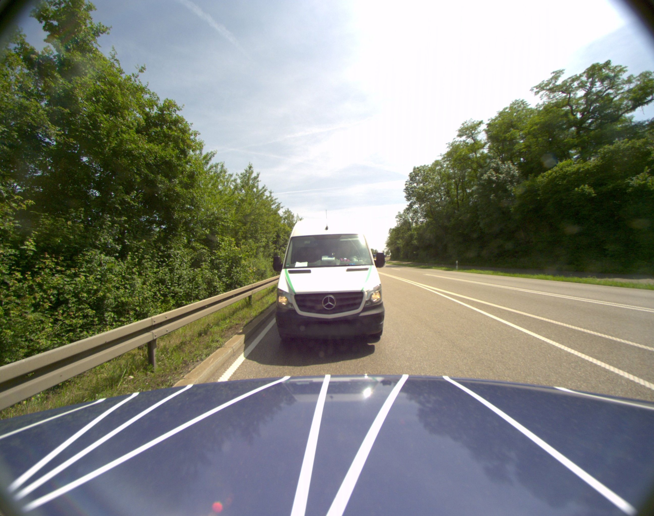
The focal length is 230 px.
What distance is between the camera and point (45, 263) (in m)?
4.19

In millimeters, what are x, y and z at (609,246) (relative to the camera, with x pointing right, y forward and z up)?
(21070, 17215, 1080)

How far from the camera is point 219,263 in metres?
9.93

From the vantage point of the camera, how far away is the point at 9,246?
3797 mm

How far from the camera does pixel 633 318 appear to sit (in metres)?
5.53

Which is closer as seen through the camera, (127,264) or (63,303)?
(63,303)

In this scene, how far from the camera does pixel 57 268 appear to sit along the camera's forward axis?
4.19 m

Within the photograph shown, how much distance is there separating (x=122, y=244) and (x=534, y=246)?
33.2 meters

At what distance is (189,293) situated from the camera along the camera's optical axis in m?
7.26

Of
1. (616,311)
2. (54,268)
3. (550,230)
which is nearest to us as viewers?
(54,268)

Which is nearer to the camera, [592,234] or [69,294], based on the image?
[69,294]

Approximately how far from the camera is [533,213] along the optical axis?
20.8 metres

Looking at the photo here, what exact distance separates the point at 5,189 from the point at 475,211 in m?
40.2

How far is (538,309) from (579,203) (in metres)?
17.8

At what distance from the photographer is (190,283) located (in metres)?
8.15

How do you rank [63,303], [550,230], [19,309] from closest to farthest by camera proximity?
[19,309] < [63,303] < [550,230]

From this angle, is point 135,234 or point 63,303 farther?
point 135,234

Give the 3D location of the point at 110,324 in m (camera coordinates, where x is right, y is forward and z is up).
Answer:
(-4.64, 4.89, -1.37)

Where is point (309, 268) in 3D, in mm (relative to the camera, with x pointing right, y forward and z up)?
(-439, 5518, -195)

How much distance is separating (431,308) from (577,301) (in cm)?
489

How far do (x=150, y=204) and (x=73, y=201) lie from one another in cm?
153

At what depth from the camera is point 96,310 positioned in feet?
15.2

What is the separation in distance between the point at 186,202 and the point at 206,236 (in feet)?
7.22
